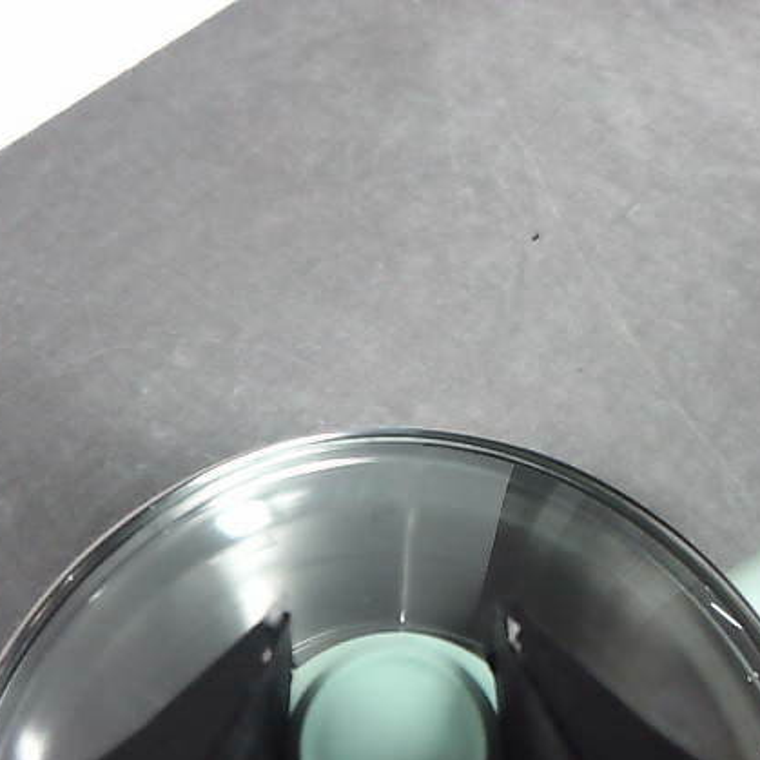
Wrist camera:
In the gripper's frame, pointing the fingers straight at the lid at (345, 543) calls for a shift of 1 cm to the left and 2 cm down.
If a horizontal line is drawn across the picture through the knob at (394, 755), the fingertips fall above it.
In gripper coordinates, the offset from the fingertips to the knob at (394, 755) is 0 cm to the left, 1 cm down and 2 cm back.
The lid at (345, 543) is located 7 cm from the end effector's fingertips.
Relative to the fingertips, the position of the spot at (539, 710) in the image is lower.
